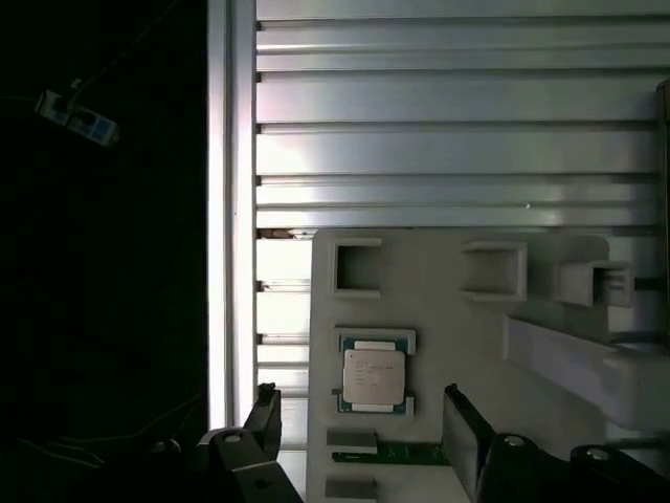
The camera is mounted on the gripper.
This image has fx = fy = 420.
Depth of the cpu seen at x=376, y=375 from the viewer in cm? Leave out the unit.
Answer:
28.9
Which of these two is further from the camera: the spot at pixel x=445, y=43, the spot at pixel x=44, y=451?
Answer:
spot at pixel x=44, y=451
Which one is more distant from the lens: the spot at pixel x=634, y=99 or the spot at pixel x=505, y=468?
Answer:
spot at pixel x=634, y=99
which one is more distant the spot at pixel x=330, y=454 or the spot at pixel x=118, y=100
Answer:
spot at pixel x=118, y=100
